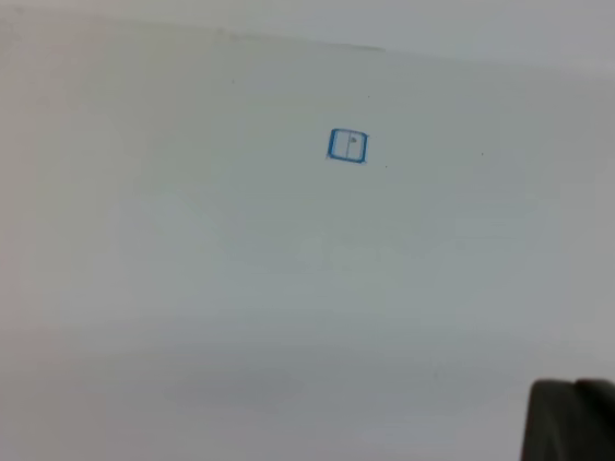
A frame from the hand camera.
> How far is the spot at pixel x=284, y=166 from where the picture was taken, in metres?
Around 0.426 m.
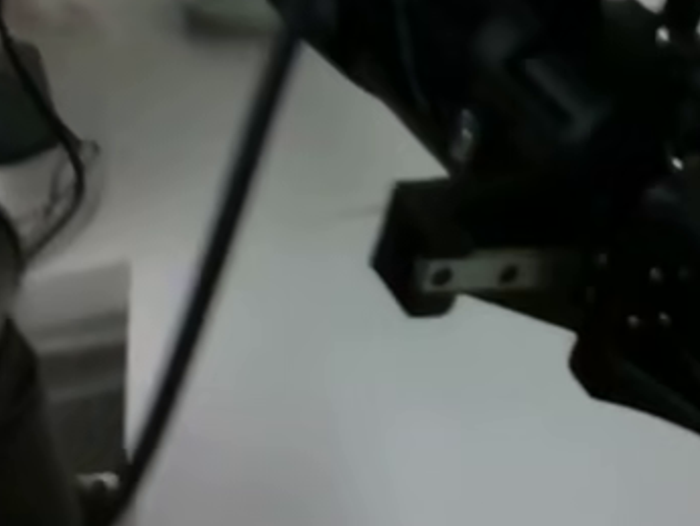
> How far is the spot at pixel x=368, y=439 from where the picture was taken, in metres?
Around 0.555 m.
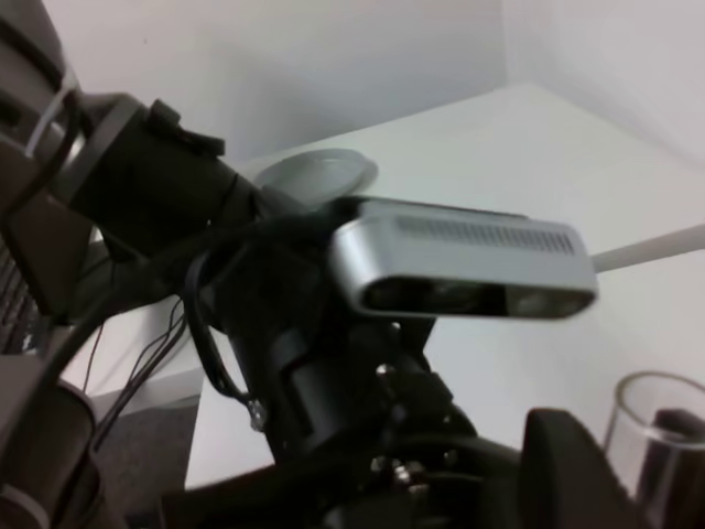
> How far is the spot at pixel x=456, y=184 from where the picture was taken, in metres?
Around 0.959 m.
